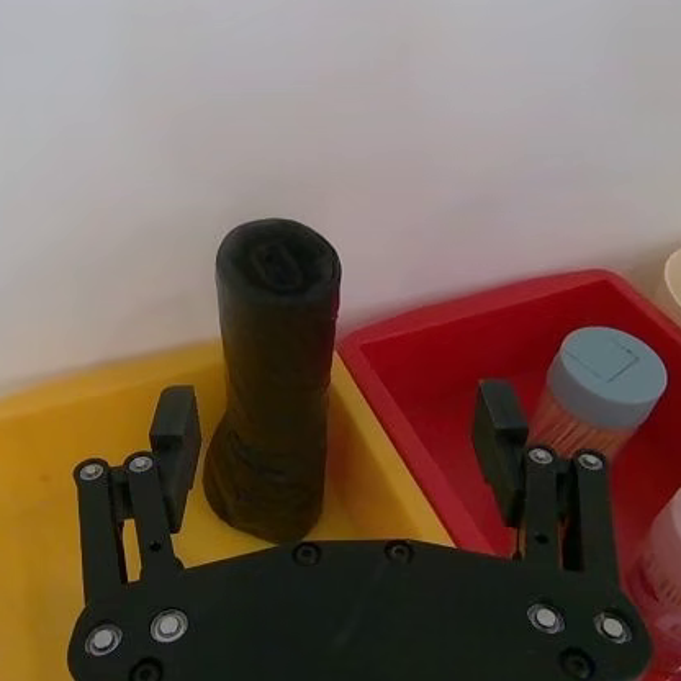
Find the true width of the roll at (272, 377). The roll at (272, 377): about 4.0 cm.
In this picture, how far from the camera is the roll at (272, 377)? Somewhere near 23.1 cm.
